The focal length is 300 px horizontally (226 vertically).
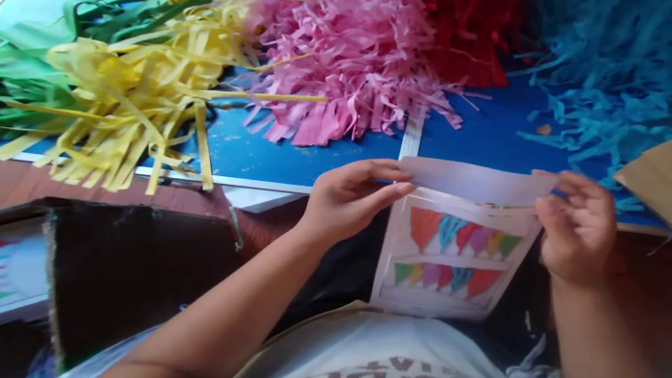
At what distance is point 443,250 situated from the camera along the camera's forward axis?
0.301 meters

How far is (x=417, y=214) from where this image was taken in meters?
0.290

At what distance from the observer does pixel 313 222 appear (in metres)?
0.293

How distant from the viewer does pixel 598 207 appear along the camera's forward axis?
217mm

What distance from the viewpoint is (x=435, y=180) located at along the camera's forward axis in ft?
0.911

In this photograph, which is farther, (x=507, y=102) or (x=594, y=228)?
(x=507, y=102)

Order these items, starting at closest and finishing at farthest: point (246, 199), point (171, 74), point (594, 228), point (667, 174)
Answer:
point (594, 228), point (667, 174), point (171, 74), point (246, 199)

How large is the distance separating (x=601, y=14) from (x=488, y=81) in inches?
7.45

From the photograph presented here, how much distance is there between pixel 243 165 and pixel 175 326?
0.683ft

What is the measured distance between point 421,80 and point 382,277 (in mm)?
331

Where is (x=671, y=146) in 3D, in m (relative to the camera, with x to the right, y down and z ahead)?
(0.416, -0.066, 0.281)

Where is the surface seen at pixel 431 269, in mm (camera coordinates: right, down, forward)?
(102, 115, 326)

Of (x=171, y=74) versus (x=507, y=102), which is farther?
(x=171, y=74)

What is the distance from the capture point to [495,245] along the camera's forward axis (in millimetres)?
277

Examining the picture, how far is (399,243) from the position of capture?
0.322m

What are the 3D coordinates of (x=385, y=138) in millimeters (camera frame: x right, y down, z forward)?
(63, -85, 381)

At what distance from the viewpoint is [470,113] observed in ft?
1.228

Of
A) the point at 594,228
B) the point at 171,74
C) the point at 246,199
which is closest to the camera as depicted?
the point at 594,228

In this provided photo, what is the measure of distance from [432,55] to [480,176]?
269 millimetres

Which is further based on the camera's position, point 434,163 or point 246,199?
point 246,199

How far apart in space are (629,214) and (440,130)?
0.271 metres

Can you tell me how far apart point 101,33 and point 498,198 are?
1.781ft

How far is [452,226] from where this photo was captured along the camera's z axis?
0.904 feet
